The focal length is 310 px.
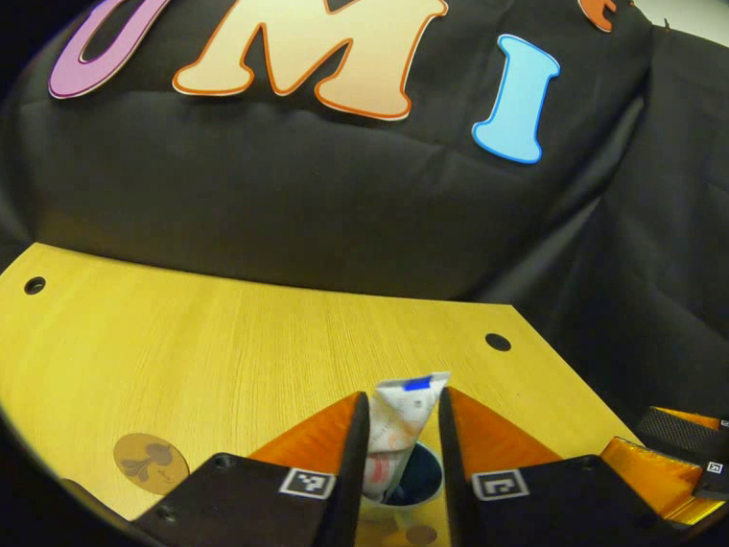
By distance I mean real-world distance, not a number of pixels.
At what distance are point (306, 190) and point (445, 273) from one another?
321 millimetres

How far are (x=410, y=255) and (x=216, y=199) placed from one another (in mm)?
340

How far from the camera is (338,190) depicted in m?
0.44

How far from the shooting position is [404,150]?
42.2 cm

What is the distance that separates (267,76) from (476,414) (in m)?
0.46

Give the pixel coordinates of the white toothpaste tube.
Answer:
[394,428]

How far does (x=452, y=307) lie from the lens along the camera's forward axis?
578 millimetres

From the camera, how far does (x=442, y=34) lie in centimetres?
31.7

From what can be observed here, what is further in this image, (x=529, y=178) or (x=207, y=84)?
(x=529, y=178)

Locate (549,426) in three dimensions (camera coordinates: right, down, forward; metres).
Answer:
(0.247, 0.250, 0.323)

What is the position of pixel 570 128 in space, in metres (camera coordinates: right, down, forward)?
(0.401, -0.336, 0.448)

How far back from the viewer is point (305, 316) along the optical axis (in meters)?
0.46

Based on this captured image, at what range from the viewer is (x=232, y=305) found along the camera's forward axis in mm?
437

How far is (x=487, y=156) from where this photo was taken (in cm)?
45.4

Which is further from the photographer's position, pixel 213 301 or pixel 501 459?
pixel 213 301

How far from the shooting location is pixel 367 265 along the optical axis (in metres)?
0.53

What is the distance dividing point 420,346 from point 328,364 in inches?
5.89

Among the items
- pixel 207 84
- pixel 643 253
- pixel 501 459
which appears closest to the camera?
pixel 501 459

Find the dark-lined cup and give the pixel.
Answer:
(411, 488)
